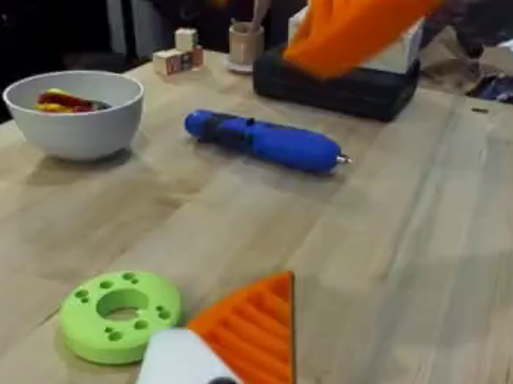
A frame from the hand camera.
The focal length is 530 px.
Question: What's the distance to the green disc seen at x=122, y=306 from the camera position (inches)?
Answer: about 16.5 inches

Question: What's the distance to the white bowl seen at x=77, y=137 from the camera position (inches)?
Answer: about 22.6 inches

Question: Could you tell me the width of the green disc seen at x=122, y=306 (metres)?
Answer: about 0.083 metres

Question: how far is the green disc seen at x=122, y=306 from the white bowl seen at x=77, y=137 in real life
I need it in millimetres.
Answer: about 251 millimetres

